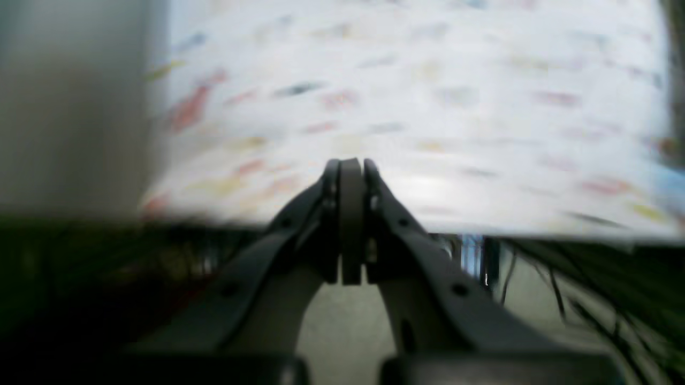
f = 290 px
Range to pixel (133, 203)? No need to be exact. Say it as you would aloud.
one hundred eighty-one millimetres

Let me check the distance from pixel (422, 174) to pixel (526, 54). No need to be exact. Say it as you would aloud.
eighty-seven millimetres

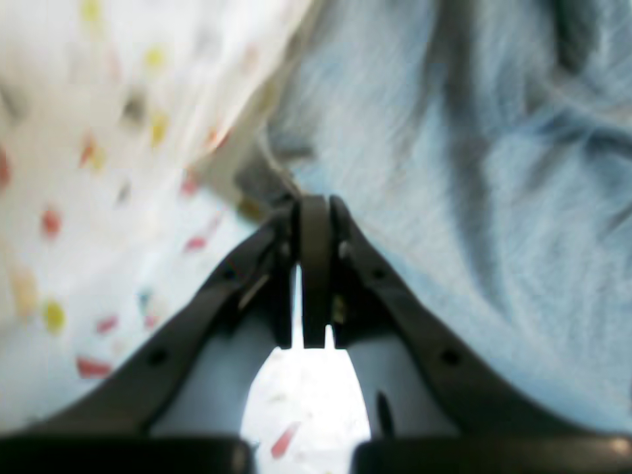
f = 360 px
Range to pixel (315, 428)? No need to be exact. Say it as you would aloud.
one hundred ninety-three millimetres

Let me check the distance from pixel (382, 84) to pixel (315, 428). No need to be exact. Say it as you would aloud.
one hundred eighty-six millimetres

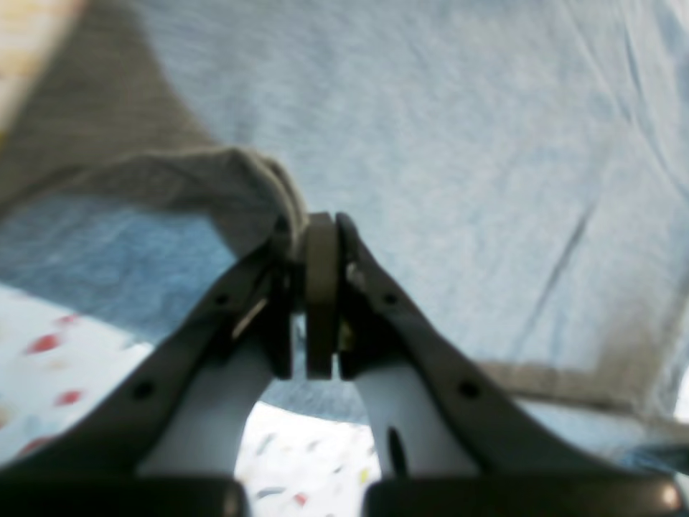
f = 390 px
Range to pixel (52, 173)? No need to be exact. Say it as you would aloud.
one hundred thirty-eight millimetres

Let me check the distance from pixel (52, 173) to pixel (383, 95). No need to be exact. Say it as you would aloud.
one hundred fifty-four millimetres

